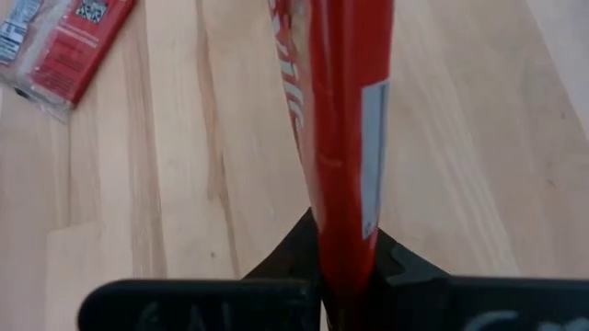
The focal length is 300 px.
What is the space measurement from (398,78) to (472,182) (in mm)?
66

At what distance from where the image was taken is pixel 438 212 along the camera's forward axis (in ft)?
0.48

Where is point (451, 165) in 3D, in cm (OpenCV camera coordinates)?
(7.7, -0.1, 14.7)

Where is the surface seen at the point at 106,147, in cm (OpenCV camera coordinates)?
(-13.2, -1.3, 20.4)

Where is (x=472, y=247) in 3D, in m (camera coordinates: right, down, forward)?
(0.083, 0.038, 0.139)

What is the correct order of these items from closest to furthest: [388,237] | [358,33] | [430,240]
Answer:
[358,33] → [388,237] → [430,240]

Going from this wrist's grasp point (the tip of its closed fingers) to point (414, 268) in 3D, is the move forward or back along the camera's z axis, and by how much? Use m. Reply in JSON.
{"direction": "back", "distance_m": 0.048}

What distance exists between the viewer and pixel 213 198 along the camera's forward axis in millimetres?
177

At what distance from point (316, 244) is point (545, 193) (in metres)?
0.13

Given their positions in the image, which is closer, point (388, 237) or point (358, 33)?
point (358, 33)

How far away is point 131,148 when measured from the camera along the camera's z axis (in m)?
0.20

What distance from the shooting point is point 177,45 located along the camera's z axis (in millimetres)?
204

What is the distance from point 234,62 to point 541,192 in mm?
181

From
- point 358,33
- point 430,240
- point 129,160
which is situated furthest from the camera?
point 129,160

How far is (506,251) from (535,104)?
73mm

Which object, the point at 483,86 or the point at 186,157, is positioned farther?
the point at 186,157

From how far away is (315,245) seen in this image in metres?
0.07

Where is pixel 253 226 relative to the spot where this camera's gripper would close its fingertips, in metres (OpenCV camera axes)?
(-0.035, 0.015, 0.057)

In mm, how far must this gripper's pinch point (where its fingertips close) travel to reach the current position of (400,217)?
58

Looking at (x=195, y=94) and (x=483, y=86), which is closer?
(x=483, y=86)

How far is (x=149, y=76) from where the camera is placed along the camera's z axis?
0.674ft

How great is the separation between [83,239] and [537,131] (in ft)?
0.89

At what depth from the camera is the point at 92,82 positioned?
0.717ft

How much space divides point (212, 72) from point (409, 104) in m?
0.12

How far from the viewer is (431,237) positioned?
0.14 meters

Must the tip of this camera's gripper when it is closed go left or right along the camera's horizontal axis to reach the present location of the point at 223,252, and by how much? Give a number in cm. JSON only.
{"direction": "left", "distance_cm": 5.2}

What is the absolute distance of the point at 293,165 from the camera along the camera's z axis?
0.17m
